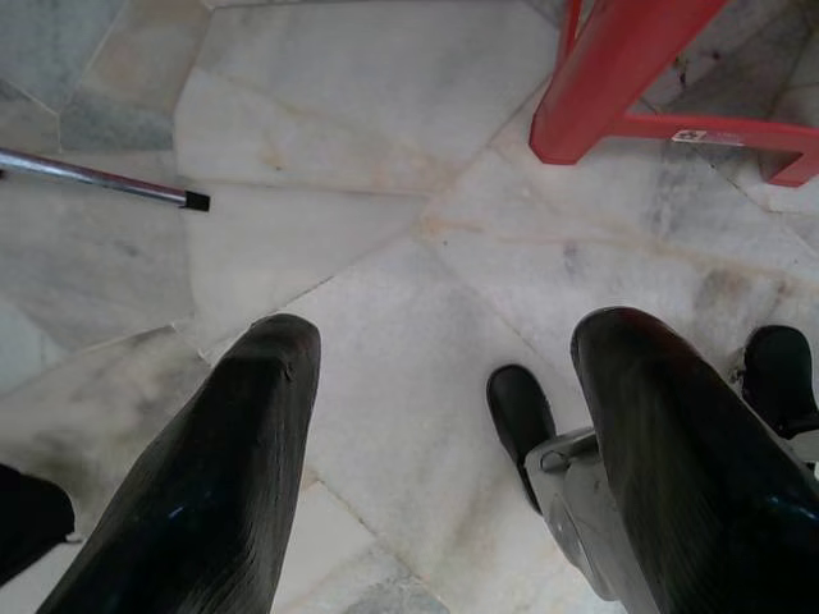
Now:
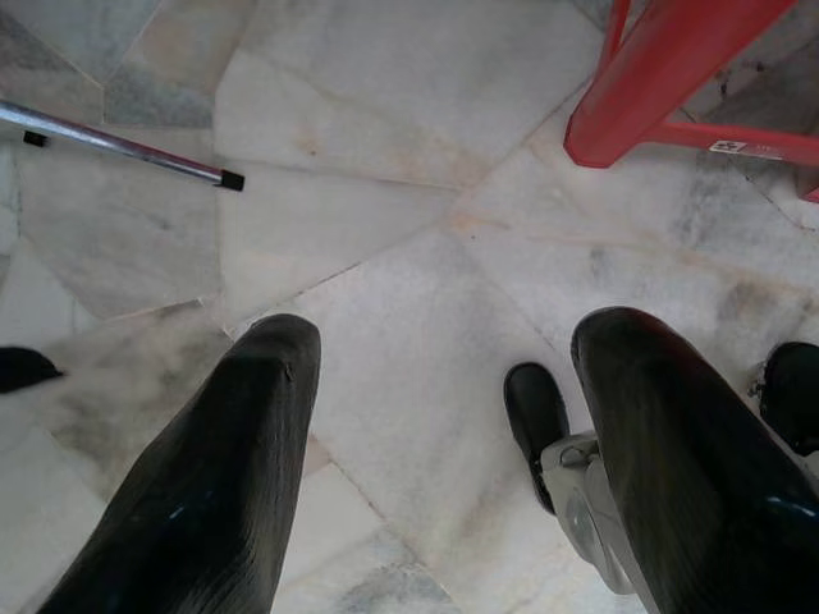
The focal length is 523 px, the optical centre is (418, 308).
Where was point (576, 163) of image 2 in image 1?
[543, 161]
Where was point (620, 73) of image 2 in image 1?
[576, 69]
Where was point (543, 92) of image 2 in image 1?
[505, 93]
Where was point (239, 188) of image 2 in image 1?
[206, 208]
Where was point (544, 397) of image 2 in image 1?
[528, 398]
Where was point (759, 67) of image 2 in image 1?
[715, 55]
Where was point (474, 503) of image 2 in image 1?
[465, 511]
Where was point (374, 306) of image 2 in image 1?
[350, 319]
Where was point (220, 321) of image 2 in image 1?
[195, 345]
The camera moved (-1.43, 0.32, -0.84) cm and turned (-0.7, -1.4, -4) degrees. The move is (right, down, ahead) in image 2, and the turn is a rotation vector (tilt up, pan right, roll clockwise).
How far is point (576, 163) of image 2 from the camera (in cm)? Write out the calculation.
In image 1: (543, 161)
Lens distortion: small
Without the rotation = (543, 161) rotated by (0.7, 1.4, 4) degrees = (567, 163)
Parallax in x = 567 − 576 = -9 px, too small to triangulate
Depth by eye ≈ 65.9 cm
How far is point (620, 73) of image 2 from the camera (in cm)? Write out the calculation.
In image 1: (576, 69)
Lens distortion: small
Without the rotation = (576, 69) rotated by (0.7, 1.4, 4) degrees = (608, 71)
Parallax in x = 608 − 620 = -12 px
Pixels from centre = 608 − 418 = 190 px
Depth = (focal length × move right − pixels from centre × move ahead) / parallax = (523 × (-1.43) − 190 × (-0.84)) / (-12) = (-747.89 − (-159.6)) / (-12) = -588.29 / (-12) = 49.0 cm
